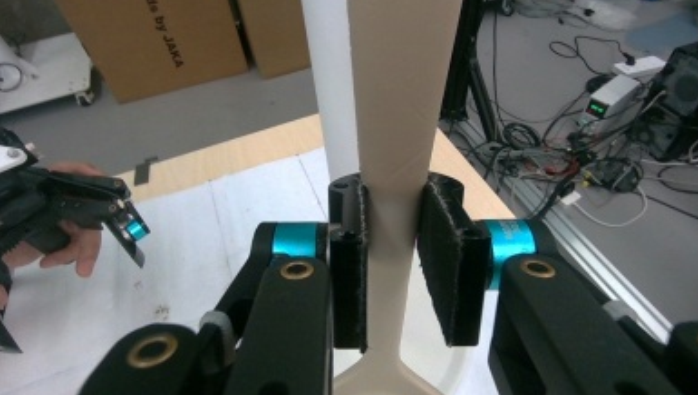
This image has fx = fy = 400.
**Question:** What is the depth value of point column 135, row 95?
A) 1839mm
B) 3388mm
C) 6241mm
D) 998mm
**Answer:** A)

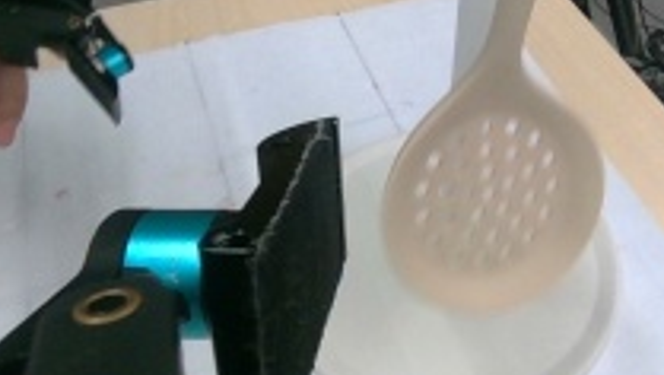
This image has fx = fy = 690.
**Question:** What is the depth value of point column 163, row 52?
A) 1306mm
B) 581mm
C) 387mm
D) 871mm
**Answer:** B)

